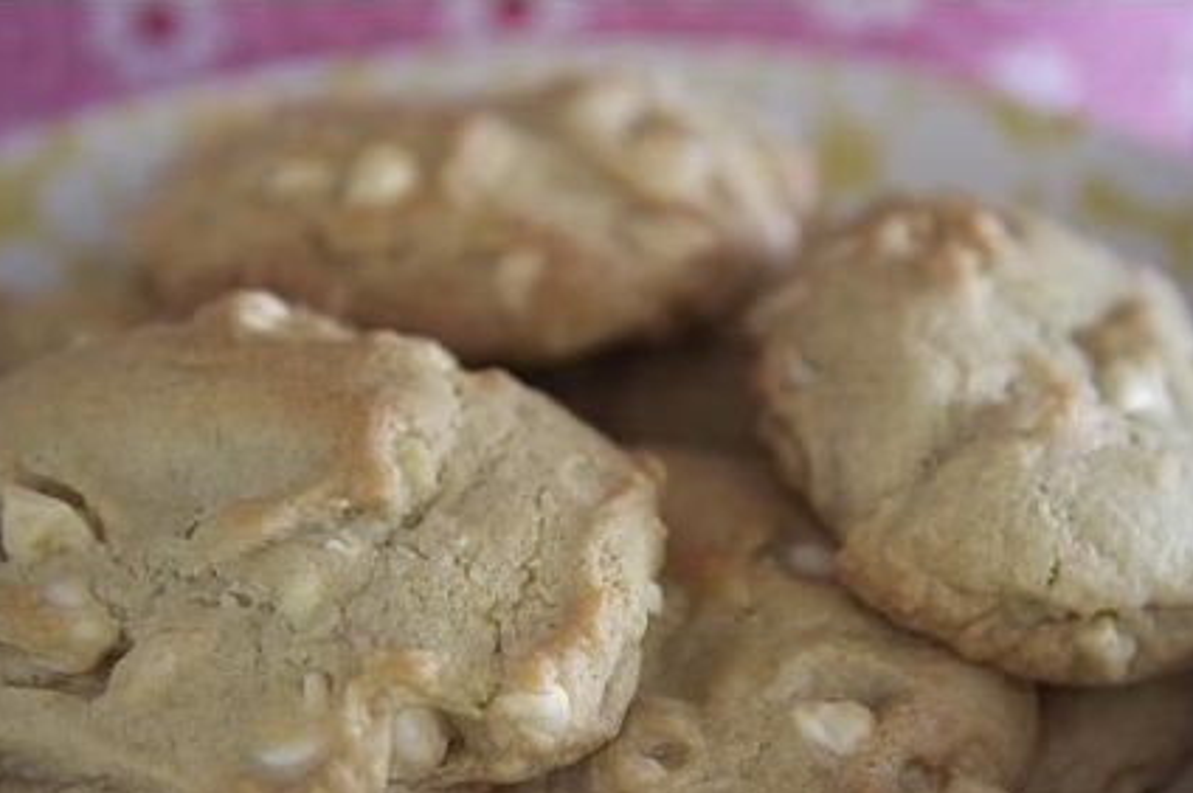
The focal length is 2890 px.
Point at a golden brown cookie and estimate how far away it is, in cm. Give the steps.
Location: (485, 212)
Endpoints: (136, 229), (806, 206)
Apparent size = sqrt((806 - 136)^2 + (229 - 206)^2) = 670 px
Actual size: about 7.9 cm
Distance = focal length * actual size / apparent size = 2890 * 7.9 / 670 = 34.1 cm
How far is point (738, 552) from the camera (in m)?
0.304
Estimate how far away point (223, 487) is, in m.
0.286
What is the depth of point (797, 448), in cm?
30.7
